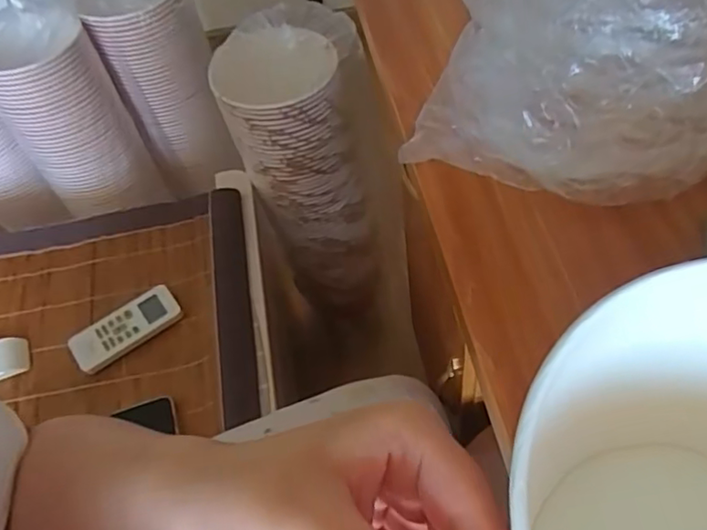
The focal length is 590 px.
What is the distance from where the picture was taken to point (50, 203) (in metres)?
1.15

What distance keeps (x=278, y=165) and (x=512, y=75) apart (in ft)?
1.54

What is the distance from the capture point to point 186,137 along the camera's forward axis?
3.533 ft

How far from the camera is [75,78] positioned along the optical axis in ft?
2.97

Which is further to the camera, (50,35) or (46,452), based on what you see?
(50,35)

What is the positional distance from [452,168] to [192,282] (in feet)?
1.58

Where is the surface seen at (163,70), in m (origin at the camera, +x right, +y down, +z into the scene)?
(-0.300, -0.311, 0.988)

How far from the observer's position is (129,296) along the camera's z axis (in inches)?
31.03

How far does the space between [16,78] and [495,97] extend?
0.74 metres

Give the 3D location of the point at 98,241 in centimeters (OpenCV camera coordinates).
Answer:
(-34.9, -3.2, 85.5)

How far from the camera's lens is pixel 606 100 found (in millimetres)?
357

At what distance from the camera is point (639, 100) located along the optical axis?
1.113 ft

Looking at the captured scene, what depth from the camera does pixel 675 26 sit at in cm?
31.6

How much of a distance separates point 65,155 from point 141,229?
209mm

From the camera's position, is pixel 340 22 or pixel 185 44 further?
pixel 185 44

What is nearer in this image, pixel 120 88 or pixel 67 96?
pixel 67 96

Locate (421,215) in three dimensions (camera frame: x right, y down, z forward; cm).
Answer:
(11.0, -7.8, 92.3)

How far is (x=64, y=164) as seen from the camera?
0.96 m

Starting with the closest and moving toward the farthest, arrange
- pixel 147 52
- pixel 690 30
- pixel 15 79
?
pixel 690 30 < pixel 15 79 < pixel 147 52

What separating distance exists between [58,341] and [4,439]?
1.584ft

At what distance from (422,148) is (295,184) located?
1.464ft

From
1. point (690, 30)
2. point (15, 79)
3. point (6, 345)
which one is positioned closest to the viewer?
point (690, 30)

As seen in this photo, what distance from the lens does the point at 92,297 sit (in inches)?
31.70
